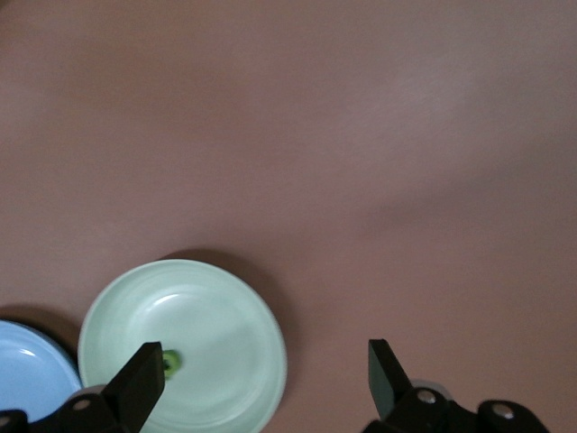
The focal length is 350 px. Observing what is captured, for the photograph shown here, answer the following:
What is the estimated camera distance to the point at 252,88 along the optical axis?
1.090 feet

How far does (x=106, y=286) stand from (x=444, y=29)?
1.352ft

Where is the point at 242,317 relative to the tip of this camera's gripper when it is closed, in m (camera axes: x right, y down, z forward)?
(-0.037, 0.038, 0.179)

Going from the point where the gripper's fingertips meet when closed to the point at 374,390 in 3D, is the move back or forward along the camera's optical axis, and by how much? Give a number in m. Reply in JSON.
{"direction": "back", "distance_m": 0.027}

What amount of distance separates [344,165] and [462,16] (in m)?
0.17

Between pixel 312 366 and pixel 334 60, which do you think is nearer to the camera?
pixel 334 60

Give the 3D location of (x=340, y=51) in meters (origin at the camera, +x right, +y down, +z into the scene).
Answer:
(0.047, -0.156, 0.326)

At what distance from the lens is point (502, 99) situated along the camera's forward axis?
0.32 m

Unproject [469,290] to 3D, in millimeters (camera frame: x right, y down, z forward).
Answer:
(174, 71, 337)

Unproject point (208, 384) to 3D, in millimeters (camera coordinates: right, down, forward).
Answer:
(-82, 168, 350)

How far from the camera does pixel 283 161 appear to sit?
0.34m

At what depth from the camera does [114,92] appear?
33.8 centimetres

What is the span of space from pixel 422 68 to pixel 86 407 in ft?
1.14

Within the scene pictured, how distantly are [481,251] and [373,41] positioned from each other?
0.22 meters

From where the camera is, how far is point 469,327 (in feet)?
1.12

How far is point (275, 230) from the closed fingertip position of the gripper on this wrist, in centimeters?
18.4

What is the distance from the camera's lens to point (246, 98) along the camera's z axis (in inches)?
13.12

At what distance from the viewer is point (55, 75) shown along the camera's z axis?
33.9cm

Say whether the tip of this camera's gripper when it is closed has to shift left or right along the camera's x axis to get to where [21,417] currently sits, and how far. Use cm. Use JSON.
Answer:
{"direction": "left", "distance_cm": 6.4}

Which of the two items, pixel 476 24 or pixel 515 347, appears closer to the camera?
pixel 476 24

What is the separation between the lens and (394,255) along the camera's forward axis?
338mm

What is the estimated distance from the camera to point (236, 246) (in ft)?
1.13

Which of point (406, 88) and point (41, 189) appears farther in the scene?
point (41, 189)

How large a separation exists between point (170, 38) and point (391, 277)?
0.31 metres

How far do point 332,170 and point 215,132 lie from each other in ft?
0.39
